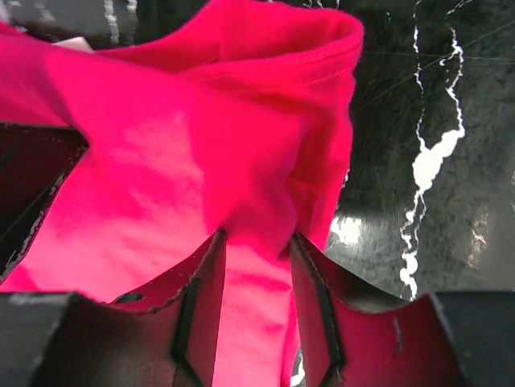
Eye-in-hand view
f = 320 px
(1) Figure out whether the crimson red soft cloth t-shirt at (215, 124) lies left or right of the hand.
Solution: Pretty sure it's left.
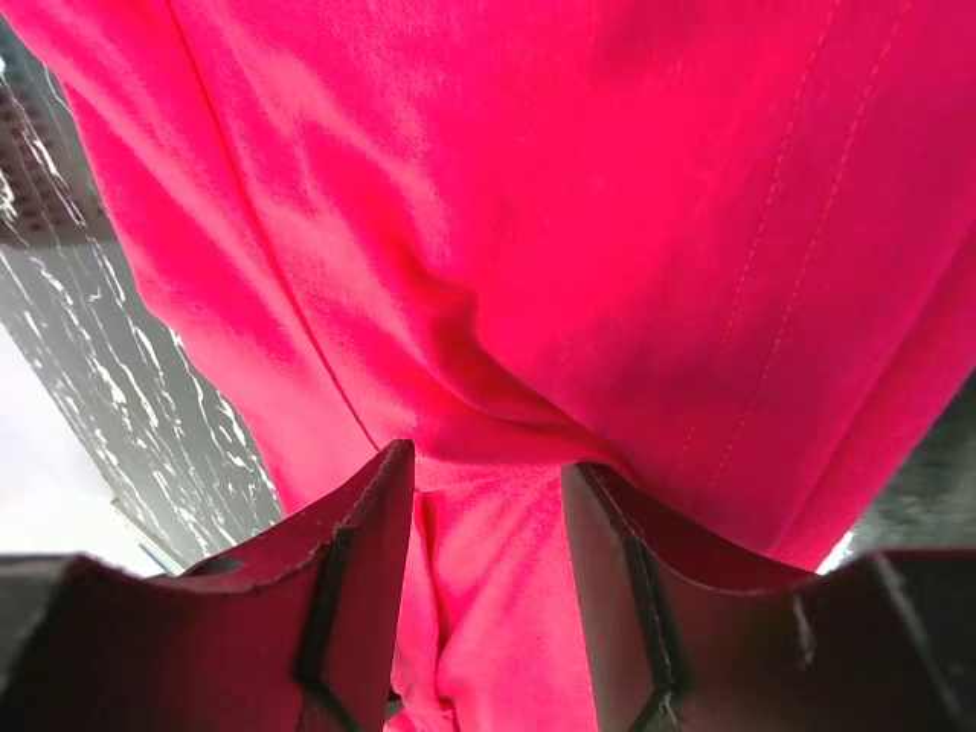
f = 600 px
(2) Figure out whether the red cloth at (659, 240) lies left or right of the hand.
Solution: Pretty sure it's right.
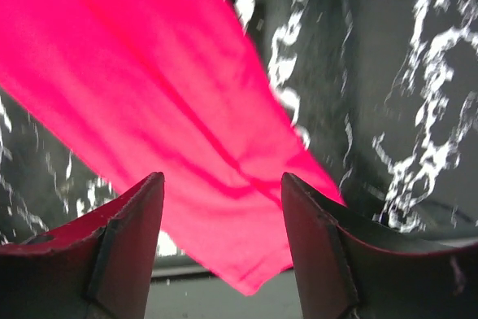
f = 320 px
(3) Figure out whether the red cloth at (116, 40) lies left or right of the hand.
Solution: Pretty sure it's left.
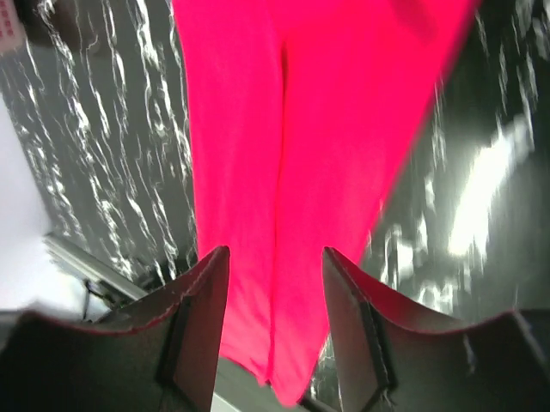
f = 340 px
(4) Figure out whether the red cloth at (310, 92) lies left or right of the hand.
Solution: Pretty sure it's right.
